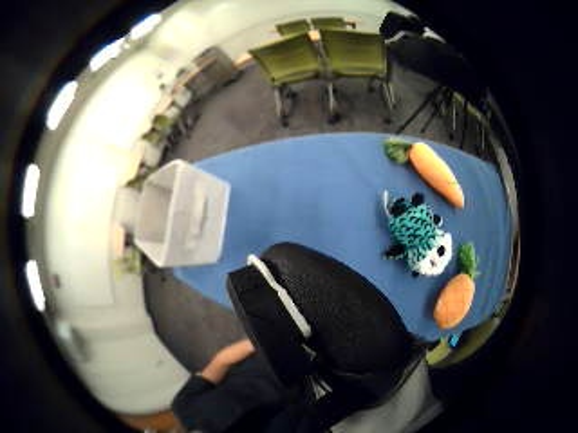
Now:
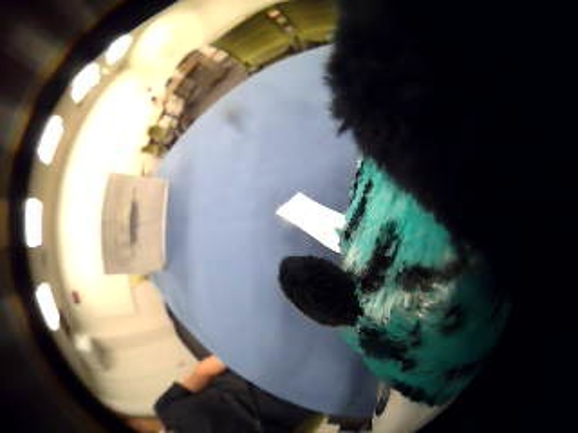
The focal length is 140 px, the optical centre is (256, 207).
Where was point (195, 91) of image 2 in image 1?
[205, 87]
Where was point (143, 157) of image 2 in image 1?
[142, 144]
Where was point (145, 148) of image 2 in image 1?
[145, 135]
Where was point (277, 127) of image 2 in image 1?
[350, 183]
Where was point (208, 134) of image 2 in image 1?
[290, 163]
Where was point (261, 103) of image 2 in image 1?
[338, 162]
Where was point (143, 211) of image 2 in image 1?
[210, 209]
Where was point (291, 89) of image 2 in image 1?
[358, 162]
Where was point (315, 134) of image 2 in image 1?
[368, 194]
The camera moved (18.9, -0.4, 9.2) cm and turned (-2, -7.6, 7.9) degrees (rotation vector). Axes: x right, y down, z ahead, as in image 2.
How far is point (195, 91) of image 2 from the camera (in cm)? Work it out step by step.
Same point in image 1: (205, 87)
Lens distortion: too large to triangulate
Estimated depth ~ 267.5 cm
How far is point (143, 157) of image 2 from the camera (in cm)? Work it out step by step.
Same point in image 1: (142, 144)
Lens distortion: too large to triangulate
Estimated depth ~ 228.4 cm
